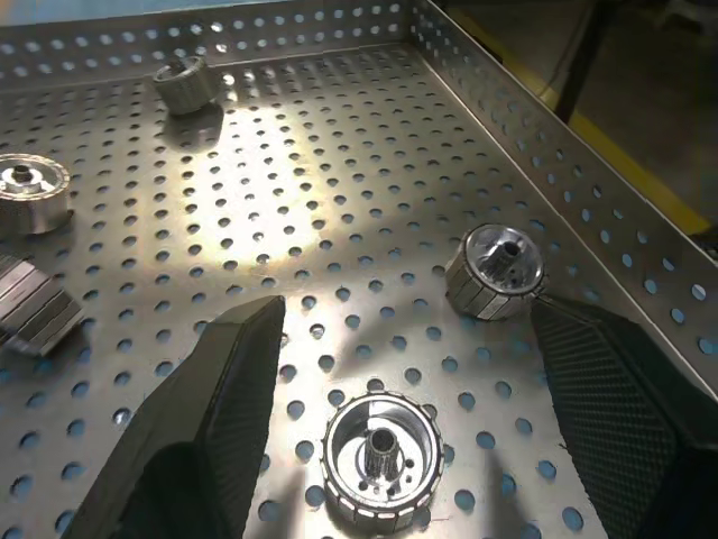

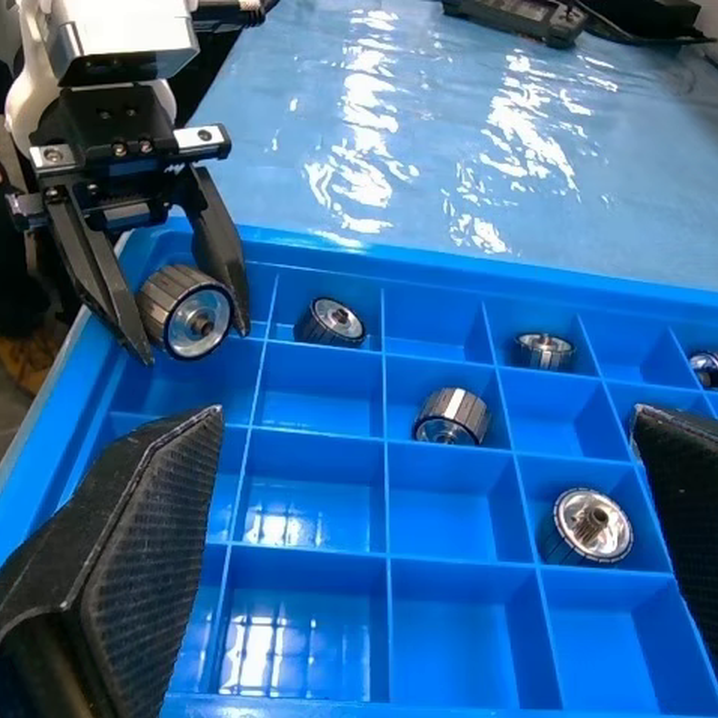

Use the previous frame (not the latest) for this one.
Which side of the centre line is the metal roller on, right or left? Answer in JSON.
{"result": "right"}
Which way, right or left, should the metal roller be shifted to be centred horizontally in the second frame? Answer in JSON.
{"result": "right"}
